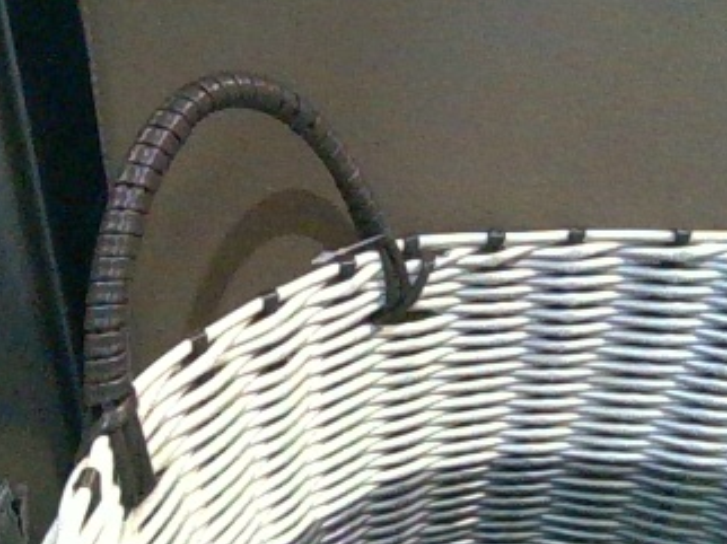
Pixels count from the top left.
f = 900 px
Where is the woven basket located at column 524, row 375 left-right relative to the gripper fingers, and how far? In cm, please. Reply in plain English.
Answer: To be in line with the woven basket located at column 524, row 375, the fingertips should slide 8.9cm right.
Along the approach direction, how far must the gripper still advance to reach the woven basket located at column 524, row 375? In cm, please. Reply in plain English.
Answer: Depth-wise, along the approach, the woven basket located at column 524, row 375 lies in front of the fingers by 24.3cm.
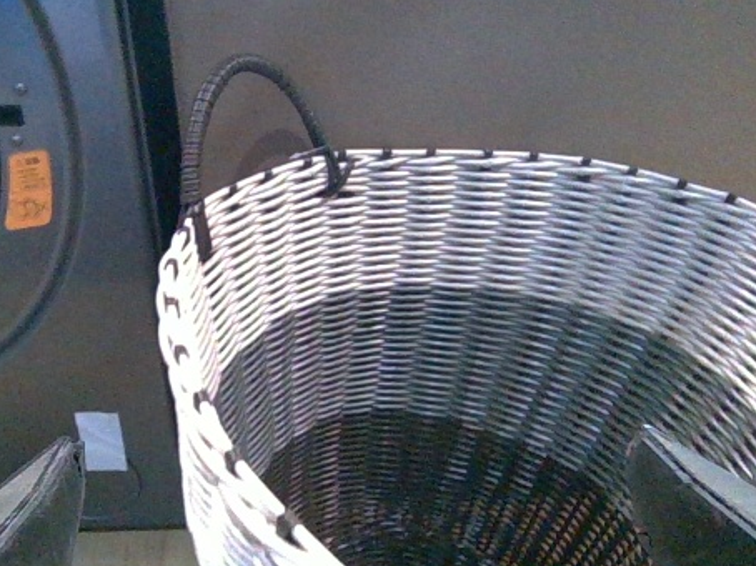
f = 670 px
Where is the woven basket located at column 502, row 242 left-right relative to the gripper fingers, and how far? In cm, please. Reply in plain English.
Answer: To be in line with the woven basket located at column 502, row 242, the fingertips should slide 14.2cm right.
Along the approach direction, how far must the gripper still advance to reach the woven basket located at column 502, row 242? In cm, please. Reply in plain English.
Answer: Depth-wise, along the approach, the woven basket located at column 502, row 242 lies in front of the fingers by 34.5cm.
